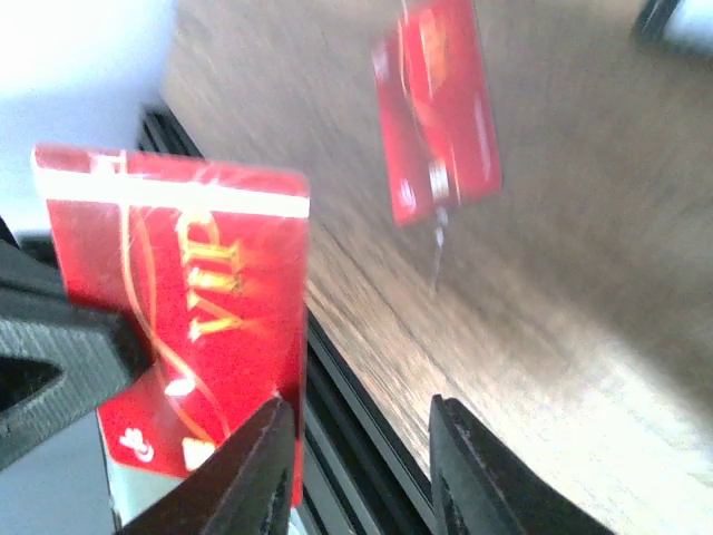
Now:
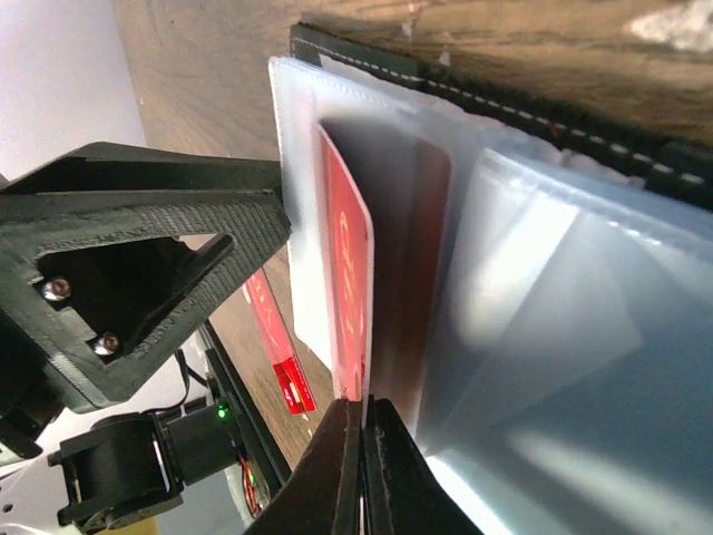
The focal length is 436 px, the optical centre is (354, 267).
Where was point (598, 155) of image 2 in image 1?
moved
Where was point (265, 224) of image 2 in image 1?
moved
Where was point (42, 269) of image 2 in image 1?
out of view
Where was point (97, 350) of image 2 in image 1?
out of view
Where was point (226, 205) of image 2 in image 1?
moved
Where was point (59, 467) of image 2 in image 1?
out of view
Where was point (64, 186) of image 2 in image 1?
out of view
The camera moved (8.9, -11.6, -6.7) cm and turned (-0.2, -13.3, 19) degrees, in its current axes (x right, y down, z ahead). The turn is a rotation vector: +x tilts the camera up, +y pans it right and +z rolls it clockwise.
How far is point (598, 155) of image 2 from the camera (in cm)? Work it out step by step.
In image 1: it moved, so can't triangulate
Depth by eye ≈ 5.5 cm
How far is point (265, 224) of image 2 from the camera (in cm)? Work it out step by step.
In image 1: it moved, so can't triangulate
Depth by eye ≈ 12.2 cm
